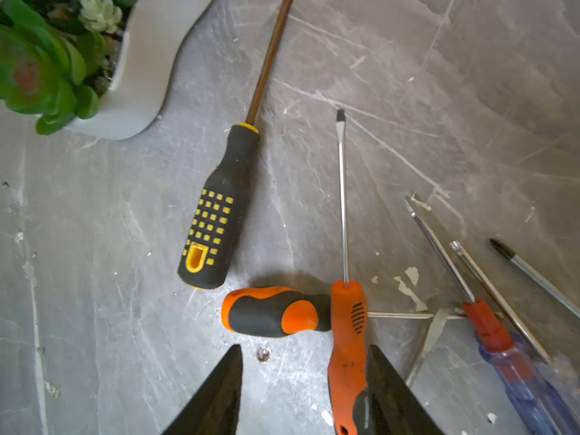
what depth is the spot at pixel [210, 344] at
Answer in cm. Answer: Around 16.2 centimetres.
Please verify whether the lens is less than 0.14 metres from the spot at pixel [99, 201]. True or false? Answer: false
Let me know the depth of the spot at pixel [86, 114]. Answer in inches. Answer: Maybe 5.3 inches.
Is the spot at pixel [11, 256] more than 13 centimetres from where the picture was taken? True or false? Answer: true
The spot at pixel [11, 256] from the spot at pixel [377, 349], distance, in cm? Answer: approx 27.2 centimetres
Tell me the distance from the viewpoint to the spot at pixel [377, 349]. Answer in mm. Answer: The camera is 100 millimetres from the spot at pixel [377, 349].
